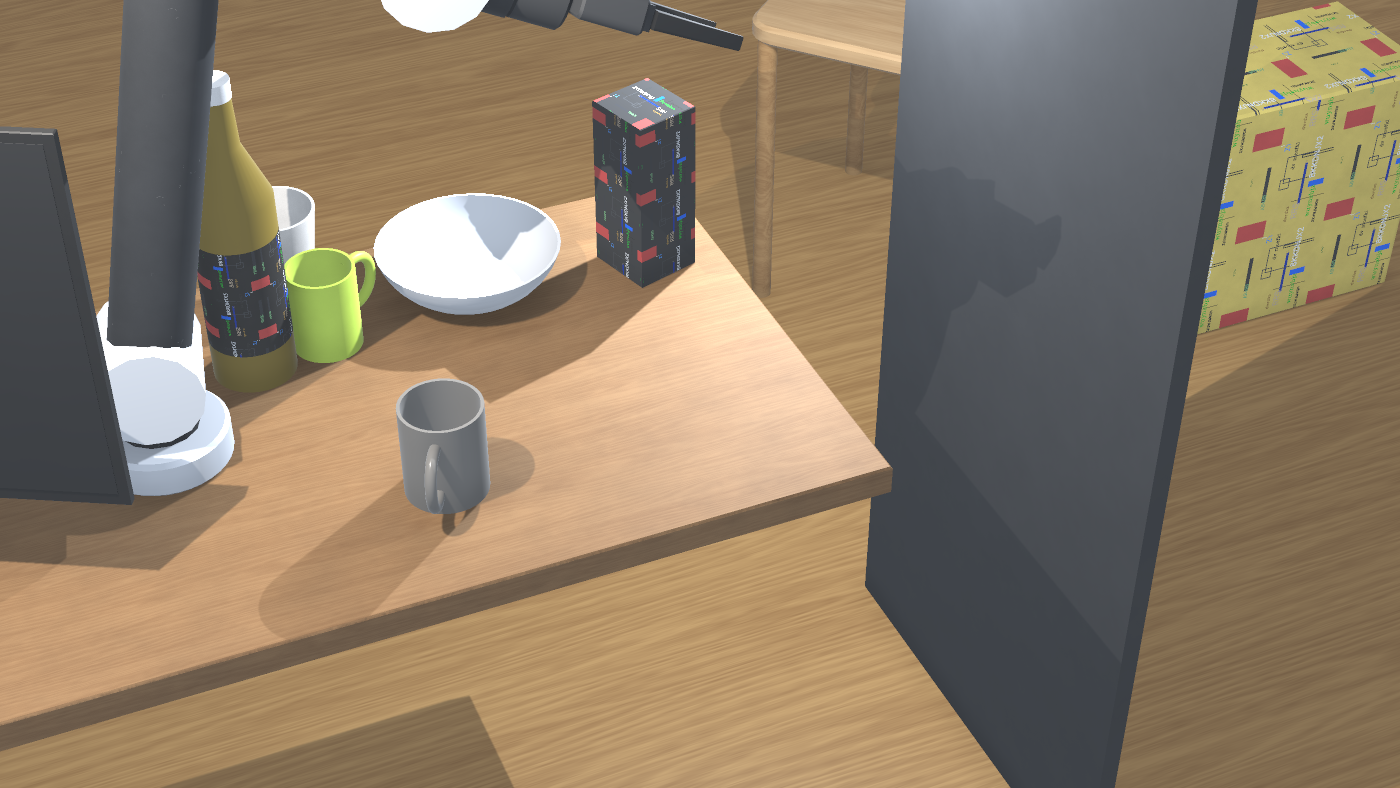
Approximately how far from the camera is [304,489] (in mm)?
1835

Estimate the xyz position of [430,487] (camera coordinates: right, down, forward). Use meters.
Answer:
(-0.219, 0.076, 1.746)

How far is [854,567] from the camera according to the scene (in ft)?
9.09

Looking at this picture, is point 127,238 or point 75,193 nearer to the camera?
point 127,238

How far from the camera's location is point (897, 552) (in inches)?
103.01

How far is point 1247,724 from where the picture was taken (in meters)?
2.56

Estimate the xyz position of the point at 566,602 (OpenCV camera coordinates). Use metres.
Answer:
(-0.169, 0.264, 2.718)

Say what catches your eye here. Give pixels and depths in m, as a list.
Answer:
- box [644,181]: 1.998 m
- bowl [467,252]: 2.105 m

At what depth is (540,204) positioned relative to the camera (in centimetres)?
344.2

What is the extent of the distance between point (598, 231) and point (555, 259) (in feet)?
0.28

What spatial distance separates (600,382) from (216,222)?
371mm

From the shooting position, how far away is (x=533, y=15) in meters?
1.68

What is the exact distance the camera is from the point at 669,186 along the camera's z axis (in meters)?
2.02

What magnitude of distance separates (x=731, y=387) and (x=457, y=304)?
0.27 m

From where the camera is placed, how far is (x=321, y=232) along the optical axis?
132.92 inches

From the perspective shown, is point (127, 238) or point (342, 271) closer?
point (127, 238)

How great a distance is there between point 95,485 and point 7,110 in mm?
2177
